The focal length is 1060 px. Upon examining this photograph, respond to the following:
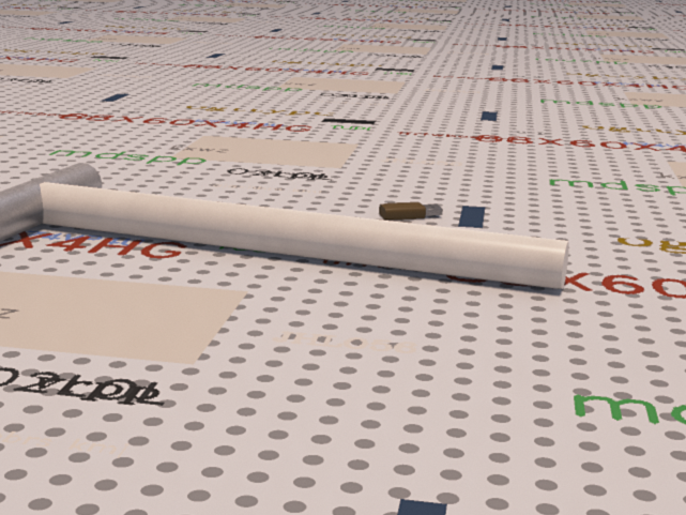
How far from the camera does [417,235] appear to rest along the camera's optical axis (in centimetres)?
55.6

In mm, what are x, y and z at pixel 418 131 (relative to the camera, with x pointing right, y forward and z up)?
(69, 961, 115)

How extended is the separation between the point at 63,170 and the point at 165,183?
9.9 centimetres

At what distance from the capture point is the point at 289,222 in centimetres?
57.6

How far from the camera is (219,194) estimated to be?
72.0cm

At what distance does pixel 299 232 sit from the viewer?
1.880ft

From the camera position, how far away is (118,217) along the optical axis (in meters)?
0.606

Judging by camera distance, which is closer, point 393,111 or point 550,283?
point 550,283

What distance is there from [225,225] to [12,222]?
0.122 metres

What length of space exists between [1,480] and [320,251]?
0.853ft

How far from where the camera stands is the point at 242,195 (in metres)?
0.719

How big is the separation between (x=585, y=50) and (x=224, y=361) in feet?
4.295

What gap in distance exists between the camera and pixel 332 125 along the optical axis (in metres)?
0.976

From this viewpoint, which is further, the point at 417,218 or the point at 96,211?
the point at 417,218

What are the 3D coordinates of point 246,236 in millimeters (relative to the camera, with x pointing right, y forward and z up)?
(-53, 583, 12)

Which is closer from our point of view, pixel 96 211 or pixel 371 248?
pixel 371 248

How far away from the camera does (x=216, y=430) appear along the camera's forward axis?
38.4 centimetres

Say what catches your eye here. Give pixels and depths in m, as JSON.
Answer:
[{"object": "hammer", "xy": [262, 229], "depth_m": 0.579}, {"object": "plug", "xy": [408, 211], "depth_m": 0.666}]
